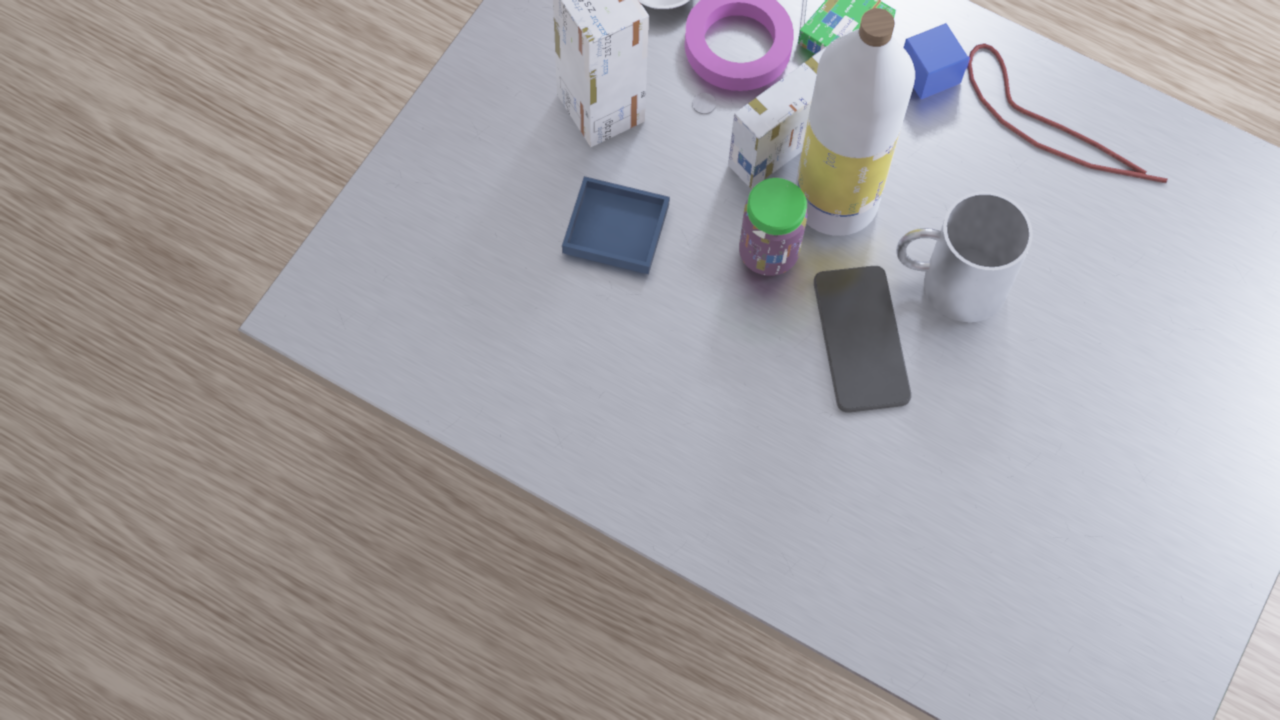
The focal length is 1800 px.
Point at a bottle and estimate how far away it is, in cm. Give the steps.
Pixel: (854, 125)
Edges: (809, 110), (899, 132)
Size in the image = sqrt((899 - 809)^2 + (132 - 110)^2) = 93 px
Physical size: about 8.6 cm
Distance from the camera = focal length * physical size / size in the image = 1800 * 8.6 / 93 = 166.5 cm
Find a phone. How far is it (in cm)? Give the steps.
Pixel: (862, 339)
Edges: (825, 345), (897, 331)
Size in the image = sqrt((897 - 825)^2 + (345 - 331)^2) = 73 px
Physical size: about 7.4 cm
Distance from the camera = focal length * physical size / size in the image = 1800 * 7.4 / 73 = 182.5 cm
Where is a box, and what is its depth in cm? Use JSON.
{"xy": [601, 64], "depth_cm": 173.5}
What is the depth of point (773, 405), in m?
1.750
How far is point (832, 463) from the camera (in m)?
1.726
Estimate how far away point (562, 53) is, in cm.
179.4
